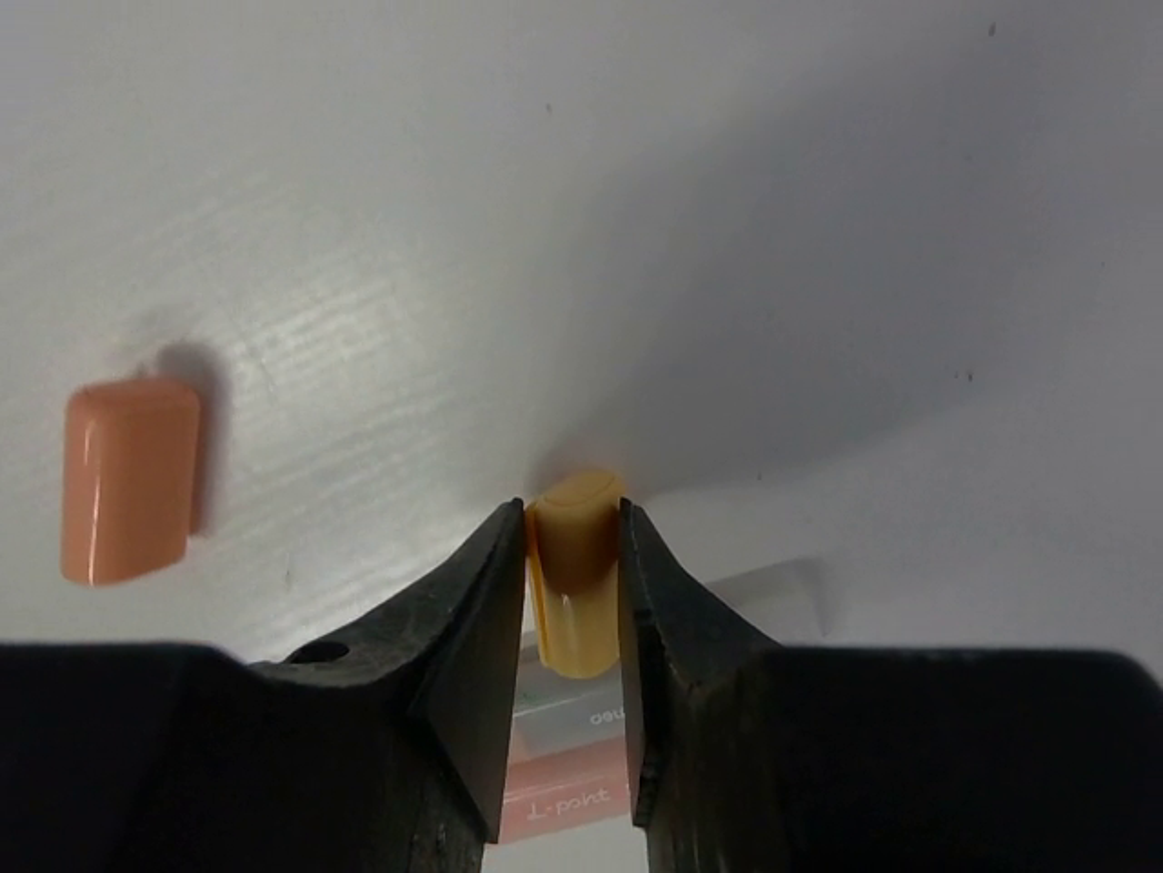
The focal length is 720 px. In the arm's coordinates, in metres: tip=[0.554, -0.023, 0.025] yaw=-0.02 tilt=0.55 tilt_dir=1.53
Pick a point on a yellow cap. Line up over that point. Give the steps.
Yellow cap: at (571, 522)
Going straight down, the gripper lands at: (570, 521)
Offset right in the picture ≈ 0.001 m
Offset up in the picture ≈ 0.004 m
Picture right, in the arm's axes = (cos(yaw), sin(yaw)) = (cos(-0.02), sin(-0.02)) = (1.000, -0.020)
Picture up, in the arm's axes = (-sin(yaw), cos(yaw)) = (0.020, 1.000)
Move = offset right * picture right + offset up * picture up = 0.001 * (1.000, -0.020) + 0.004 * (0.020, 1.000) = (0.001, 0.004) m
Goal = tip + move = (0.554, -0.023) + (0.001, 0.004) = (0.555, -0.019) m
Distance to move = sqrt(0.001^2 + 0.004^2) = 0.004 m
Lined up before the move (within 0.02 m)? 0.004 < 0.02, so yes
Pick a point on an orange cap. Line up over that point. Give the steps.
Orange cap: at (131, 431)
Going straight down, the gripper lands at: (570, 521)
Offset right in the picture ≈ -0.081 m
Offset up in the picture ≈ 0.023 m
Picture right, in the arm's axes = (cos(yaw), sin(yaw)) = (cos(-0.02), sin(-0.02)) = (1.000, -0.020)
Picture up, in the arm's axes = (-sin(yaw), cos(yaw)) = (0.020, 1.000)
Move = offset right * picture right + offset up * picture up = -0.081 * (1.000, -0.020) + 0.023 * (0.020, 1.000) = (-0.081, 0.025) m
Goal = tip + move = (0.554, -0.023) + (-0.081, 0.025) = (0.473, 0.002) m
Distance to move = sqrt((-0.081)^2 + 0.025^2) = 0.085 m
Lined up before the move (within 0.02 m)? 0.085 >= 0.02, so no
